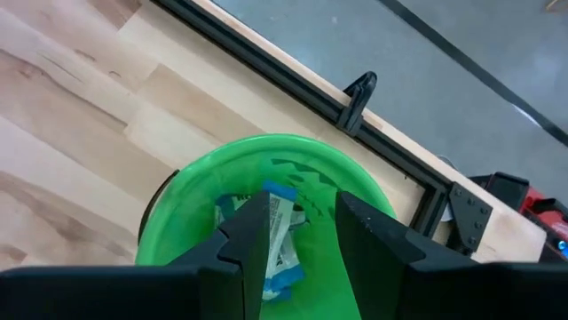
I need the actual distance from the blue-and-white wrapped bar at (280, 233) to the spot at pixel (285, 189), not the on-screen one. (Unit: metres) ~0.038 metres
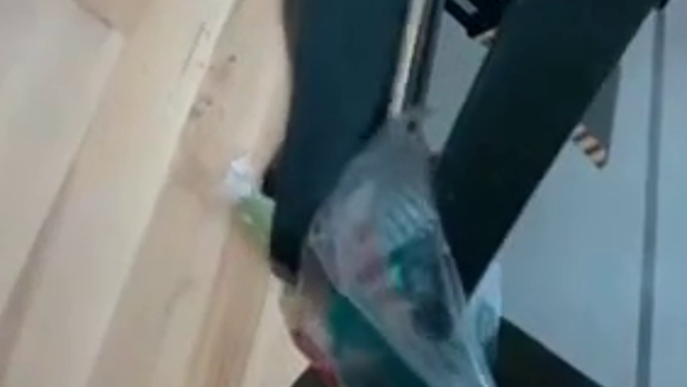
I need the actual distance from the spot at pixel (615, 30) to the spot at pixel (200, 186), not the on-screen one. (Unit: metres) ~0.364 metres
